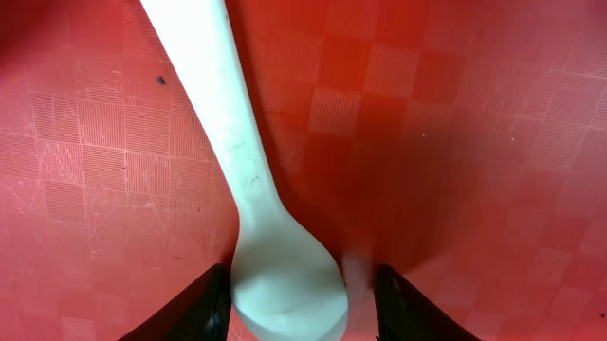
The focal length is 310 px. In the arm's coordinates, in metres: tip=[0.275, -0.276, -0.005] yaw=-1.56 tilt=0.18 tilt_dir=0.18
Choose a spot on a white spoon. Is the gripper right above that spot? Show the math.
White spoon: pixel (289, 298)
Where the gripper would land: (300, 280)
Error right in the image ≈ -0.003 m
Error up in the image ≈ -0.002 m
Image right, in the arm's axes = (cos(yaw), sin(yaw)) = (cos(-1.56), sin(-1.56)) = (0.011, -1.000)
Image up, in the arm's axes = (-sin(yaw), cos(yaw)) = (1.000, 0.011)
Move = error right * image right + error up * image up = -0.003 * (0.011, -1.000) + (-0.002) * (1.000, 0.011) = (-0.002, 0.003) m
Target = tip + move = (0.275, -0.276) + (-0.002, 0.003) = (0.273, -0.273) m
Distance to move = sqrt((-0.002)^2 + 0.003^2) = 0.004 m
Lined up (within 0.02 m)? 0.004 < 0.02, so yes
